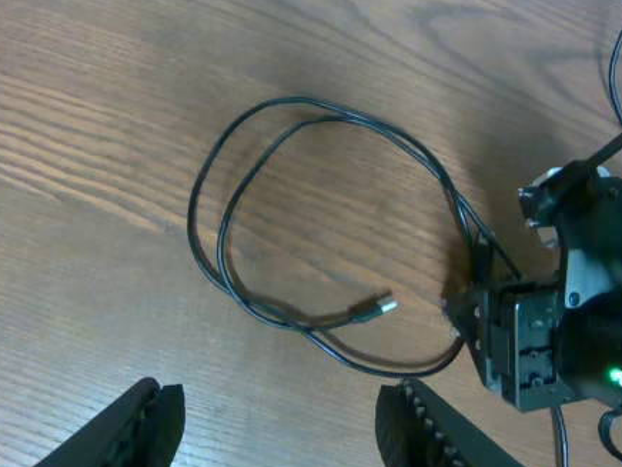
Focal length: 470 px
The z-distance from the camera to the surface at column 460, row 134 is 39.9 centimetres.
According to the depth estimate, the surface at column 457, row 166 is 39.2 centimetres from the camera.
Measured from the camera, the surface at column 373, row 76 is 39.5 centimetres away.
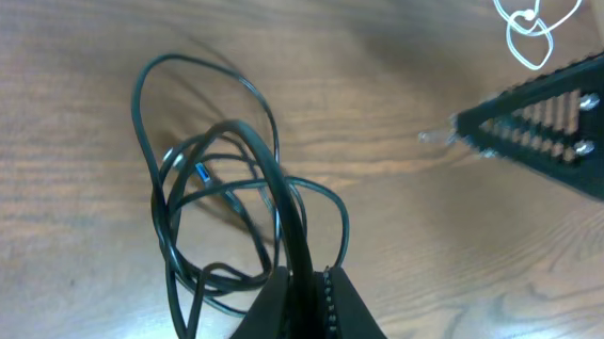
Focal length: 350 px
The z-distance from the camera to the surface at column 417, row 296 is 40.8 centimetres.
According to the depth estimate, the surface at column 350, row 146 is 40.8 centimetres from the camera.
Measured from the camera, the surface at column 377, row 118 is 43.0 centimetres away.
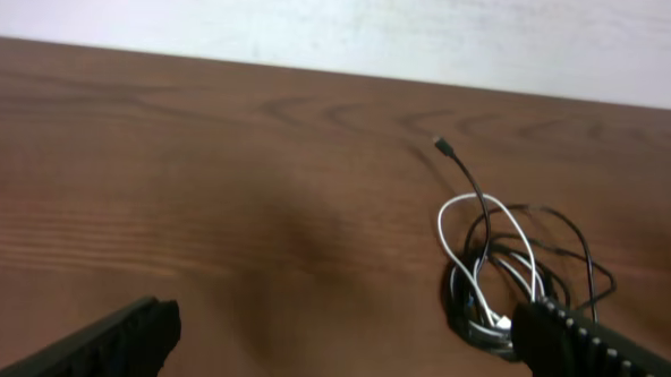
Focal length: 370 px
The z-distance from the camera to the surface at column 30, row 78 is 49.2 centimetres.
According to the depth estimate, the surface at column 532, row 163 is 53.3 centimetres from the camera.
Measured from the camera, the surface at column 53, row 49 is 53.1 centimetres away.
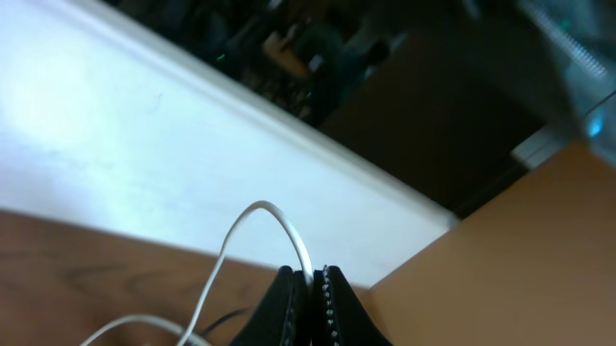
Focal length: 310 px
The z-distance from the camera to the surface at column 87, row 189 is 52.4 centimetres.
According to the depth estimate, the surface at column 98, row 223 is 58.2 centimetres from the camera.
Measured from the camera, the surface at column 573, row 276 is 73.3 centimetres away.
